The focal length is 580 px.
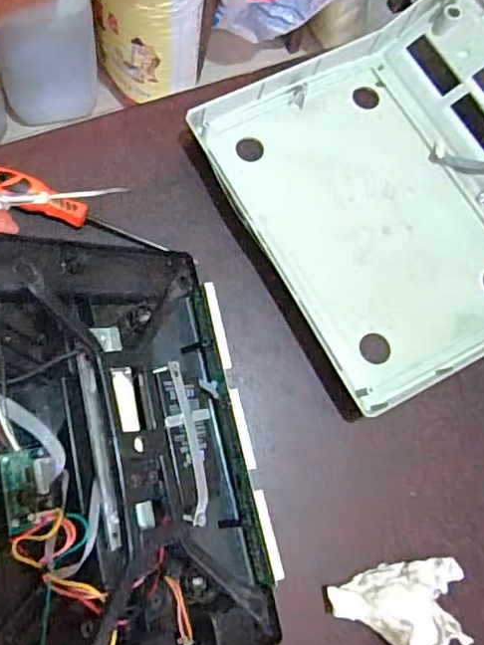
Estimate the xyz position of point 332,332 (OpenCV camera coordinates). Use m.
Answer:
(0.079, 0.005, 0.583)

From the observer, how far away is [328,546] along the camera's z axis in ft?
1.783

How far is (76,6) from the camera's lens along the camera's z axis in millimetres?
1060

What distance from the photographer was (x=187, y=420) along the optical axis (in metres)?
0.467

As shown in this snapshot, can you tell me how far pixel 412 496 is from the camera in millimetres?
570

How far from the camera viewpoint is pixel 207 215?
58.8 centimetres

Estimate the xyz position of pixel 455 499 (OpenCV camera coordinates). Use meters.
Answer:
(0.183, 0.152, 0.583)

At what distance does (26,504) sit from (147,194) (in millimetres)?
330

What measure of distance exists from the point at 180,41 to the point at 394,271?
83.2 cm

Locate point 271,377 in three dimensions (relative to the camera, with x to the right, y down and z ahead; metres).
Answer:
(0.021, 0.047, 0.560)

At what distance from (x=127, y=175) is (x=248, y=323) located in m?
0.197

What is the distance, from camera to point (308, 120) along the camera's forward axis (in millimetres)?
646

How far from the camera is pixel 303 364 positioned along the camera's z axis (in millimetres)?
572

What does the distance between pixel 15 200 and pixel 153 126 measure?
0.845ft

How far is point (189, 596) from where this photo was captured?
47.9cm

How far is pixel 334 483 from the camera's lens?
0.561 meters

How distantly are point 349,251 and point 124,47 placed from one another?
0.878m
